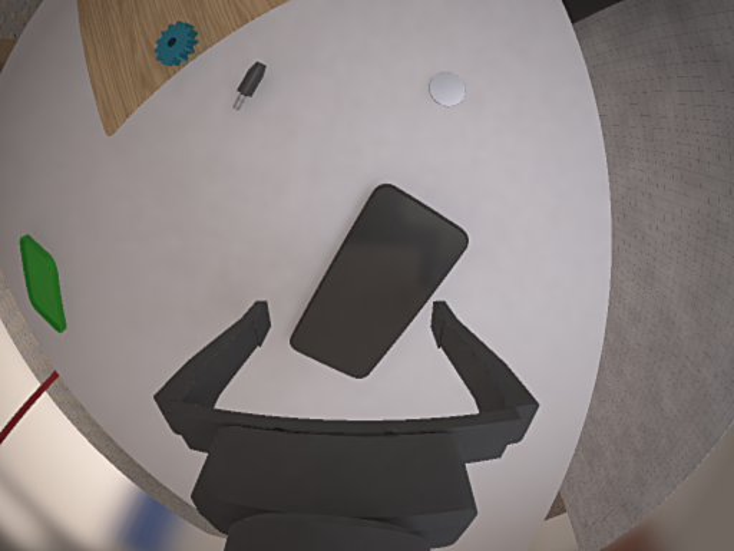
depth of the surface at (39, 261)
21.3 centimetres
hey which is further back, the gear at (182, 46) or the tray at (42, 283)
The tray
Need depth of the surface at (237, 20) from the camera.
13.0 centimetres
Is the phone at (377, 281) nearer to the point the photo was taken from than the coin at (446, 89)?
No
